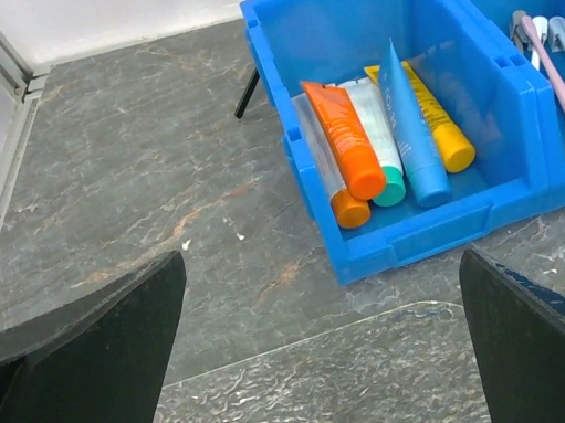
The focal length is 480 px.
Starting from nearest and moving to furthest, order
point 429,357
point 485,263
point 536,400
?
point 536,400 → point 485,263 → point 429,357

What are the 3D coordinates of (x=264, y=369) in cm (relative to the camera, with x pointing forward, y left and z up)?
(33.3, 1.1, -10.9)

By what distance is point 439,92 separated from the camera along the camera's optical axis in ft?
1.336

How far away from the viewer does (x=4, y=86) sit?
648mm

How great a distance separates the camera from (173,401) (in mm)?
336

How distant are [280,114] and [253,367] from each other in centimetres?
17.4

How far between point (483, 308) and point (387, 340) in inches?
8.29

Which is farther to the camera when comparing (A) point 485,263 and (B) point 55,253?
(B) point 55,253

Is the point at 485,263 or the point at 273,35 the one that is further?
the point at 273,35

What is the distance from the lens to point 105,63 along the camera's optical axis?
60.4 centimetres

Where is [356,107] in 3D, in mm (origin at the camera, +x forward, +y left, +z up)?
(429, -68, 94)

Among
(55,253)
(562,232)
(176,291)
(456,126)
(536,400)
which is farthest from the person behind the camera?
(55,253)

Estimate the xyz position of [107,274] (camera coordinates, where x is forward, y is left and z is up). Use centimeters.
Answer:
(41.5, 14.5, -5.3)

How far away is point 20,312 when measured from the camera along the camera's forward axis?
415mm

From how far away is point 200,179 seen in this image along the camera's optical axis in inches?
17.86

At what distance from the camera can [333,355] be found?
32.7cm

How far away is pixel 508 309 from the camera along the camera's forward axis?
105 millimetres

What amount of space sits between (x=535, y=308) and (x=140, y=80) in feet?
1.798

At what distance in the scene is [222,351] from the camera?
35.1 cm

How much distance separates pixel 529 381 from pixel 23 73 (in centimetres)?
71.6

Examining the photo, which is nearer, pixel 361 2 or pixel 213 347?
pixel 213 347

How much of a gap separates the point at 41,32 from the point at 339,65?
0.409m

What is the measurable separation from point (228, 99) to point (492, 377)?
43.9 cm
